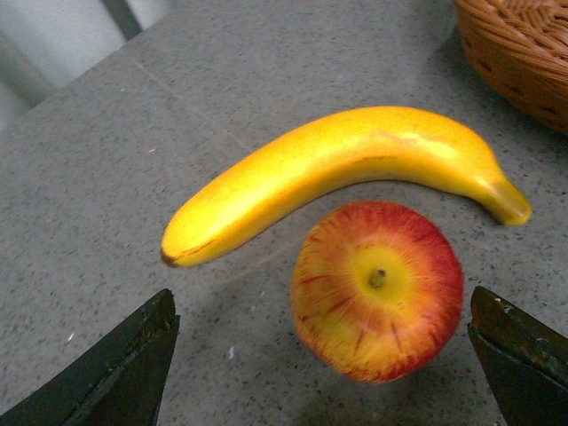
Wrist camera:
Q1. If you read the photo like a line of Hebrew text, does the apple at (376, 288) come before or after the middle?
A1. before

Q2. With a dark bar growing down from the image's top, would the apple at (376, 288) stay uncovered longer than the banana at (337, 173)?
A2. yes

